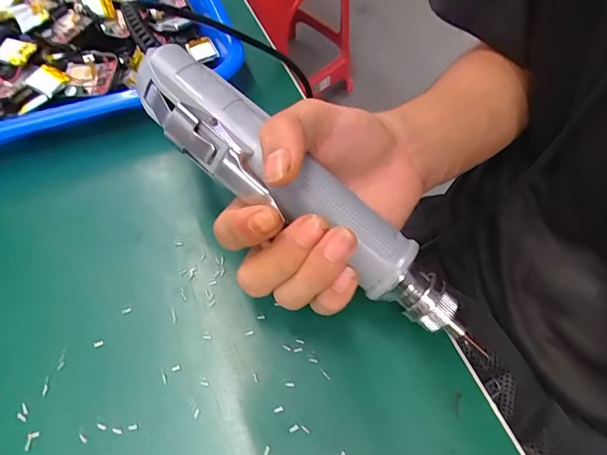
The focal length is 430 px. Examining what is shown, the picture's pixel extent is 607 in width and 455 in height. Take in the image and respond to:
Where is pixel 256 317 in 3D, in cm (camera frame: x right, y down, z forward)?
(-2.5, 4.9, 23.3)

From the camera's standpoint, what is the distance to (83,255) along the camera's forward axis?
0.252 meters

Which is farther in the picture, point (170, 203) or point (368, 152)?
point (170, 203)

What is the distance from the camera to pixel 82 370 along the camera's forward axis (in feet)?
0.714

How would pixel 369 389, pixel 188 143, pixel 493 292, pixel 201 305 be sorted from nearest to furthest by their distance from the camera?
pixel 188 143 < pixel 369 389 < pixel 201 305 < pixel 493 292

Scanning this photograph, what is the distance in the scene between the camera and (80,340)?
226 mm

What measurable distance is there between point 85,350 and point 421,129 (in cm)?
22.9

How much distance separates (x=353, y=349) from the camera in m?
0.225

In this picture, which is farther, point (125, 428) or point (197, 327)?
point (197, 327)

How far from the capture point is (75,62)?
298 millimetres

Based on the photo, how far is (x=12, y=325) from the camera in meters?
0.231

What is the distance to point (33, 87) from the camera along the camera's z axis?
0.275 metres

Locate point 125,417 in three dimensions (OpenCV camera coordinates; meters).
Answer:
(-0.085, 0.091, 0.207)

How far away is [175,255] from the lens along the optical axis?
0.253 metres

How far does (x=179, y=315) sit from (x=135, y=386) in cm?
4.0

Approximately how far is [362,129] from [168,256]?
132 mm

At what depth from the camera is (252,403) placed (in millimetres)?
212

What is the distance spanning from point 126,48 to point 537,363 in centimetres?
42.2

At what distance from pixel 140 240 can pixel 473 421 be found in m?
0.206

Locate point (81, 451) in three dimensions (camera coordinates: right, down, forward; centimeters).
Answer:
(-10.2, 10.3, 20.0)

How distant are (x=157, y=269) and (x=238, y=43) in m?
0.167

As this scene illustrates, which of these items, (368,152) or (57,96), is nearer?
(368,152)

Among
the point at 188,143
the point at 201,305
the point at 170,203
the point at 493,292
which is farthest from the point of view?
the point at 493,292
